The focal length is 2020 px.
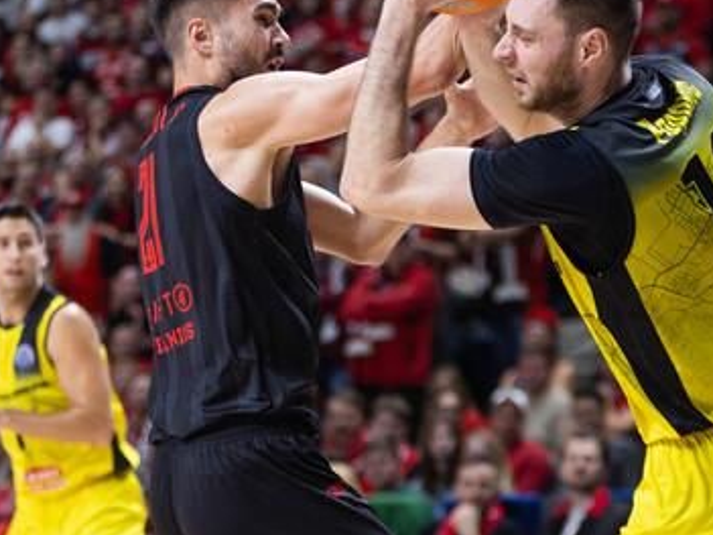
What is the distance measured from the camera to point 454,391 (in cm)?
1098

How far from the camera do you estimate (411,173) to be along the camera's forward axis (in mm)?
4010

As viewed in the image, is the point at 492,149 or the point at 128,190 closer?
the point at 492,149

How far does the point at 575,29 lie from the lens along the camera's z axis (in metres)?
4.01

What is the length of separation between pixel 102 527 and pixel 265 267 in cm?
266

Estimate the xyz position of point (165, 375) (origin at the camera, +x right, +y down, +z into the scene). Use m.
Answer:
(-0.45, 0.25, 4.73)

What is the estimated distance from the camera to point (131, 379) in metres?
11.8

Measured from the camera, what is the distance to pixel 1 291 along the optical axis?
7.28 meters

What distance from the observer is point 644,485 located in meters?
4.10

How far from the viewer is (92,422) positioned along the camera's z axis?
22.4 feet

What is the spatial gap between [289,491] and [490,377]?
7.59 meters

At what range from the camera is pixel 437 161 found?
402cm

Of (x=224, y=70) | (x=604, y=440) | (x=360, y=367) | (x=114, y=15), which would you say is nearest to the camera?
(x=224, y=70)

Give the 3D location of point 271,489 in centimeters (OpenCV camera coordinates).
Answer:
(-19, 49, 445)

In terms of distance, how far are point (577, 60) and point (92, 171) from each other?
10113 millimetres

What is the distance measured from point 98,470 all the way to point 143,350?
533cm

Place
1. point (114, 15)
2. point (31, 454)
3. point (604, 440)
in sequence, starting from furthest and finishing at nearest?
point (114, 15) > point (604, 440) > point (31, 454)

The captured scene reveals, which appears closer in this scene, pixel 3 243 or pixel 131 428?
pixel 3 243

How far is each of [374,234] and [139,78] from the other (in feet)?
34.4

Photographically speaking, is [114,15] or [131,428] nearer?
[131,428]

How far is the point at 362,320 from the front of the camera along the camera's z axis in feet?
39.0

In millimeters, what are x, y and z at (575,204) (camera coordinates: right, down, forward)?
(419, -120, 3841)

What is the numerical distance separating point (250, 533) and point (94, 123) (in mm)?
10664
